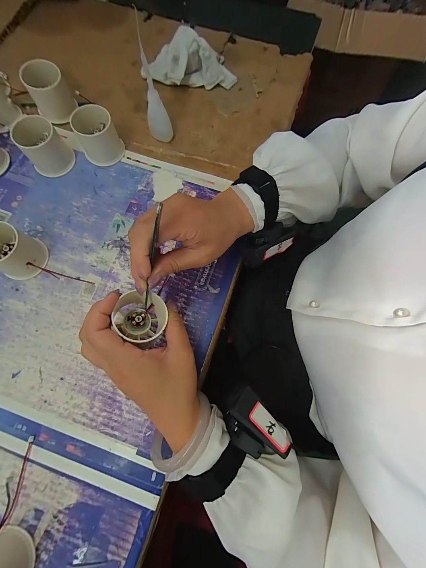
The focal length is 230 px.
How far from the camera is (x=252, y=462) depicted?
0.216 metres

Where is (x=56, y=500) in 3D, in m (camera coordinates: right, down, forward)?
(-0.156, 0.216, 0.234)

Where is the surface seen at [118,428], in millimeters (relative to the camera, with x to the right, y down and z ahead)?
(-103, 157, 255)

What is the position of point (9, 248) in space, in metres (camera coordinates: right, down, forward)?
(-0.237, -0.041, 0.273)

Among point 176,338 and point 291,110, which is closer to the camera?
point 176,338

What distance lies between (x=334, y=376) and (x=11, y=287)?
37.1 centimetres

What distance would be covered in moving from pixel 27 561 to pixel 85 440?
0.330ft

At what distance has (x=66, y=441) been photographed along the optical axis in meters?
0.248

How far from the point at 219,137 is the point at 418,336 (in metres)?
0.359

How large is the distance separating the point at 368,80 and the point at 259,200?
4.232 feet

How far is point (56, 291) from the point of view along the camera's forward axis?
0.291 m

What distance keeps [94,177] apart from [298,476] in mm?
428

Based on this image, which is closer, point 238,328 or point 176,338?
point 176,338

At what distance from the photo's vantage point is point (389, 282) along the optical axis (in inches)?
7.58

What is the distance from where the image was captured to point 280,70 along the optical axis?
400mm

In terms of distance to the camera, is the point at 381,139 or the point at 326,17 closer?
the point at 381,139

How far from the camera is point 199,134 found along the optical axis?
36.2cm

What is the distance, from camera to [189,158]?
0.350 metres

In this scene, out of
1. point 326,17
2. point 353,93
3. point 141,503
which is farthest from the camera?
point 353,93

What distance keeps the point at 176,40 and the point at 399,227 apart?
41.2 cm

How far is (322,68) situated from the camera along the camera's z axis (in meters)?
0.924

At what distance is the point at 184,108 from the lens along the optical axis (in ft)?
1.241

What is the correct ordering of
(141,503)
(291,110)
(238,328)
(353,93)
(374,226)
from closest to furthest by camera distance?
(374,226)
(141,503)
(238,328)
(291,110)
(353,93)
